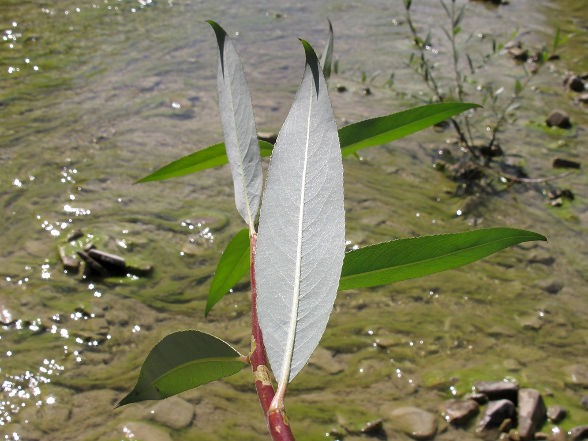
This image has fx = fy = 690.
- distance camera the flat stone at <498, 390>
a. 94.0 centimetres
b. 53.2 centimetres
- a. 94.0 centimetres
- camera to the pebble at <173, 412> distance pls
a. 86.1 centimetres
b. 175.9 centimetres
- a. 86.1 centimetres
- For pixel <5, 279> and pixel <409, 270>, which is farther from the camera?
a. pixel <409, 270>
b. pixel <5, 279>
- b. pixel <5, 279>
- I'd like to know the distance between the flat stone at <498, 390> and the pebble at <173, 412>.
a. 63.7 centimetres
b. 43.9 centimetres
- b. 43.9 centimetres
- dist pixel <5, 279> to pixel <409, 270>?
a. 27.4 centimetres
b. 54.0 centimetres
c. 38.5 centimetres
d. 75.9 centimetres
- d. 75.9 centimetres
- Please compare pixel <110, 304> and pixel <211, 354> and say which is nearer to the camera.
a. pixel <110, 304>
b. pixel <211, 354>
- b. pixel <211, 354>
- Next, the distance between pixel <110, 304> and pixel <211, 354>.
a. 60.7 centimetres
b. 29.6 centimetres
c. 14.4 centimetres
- a. 60.7 centimetres
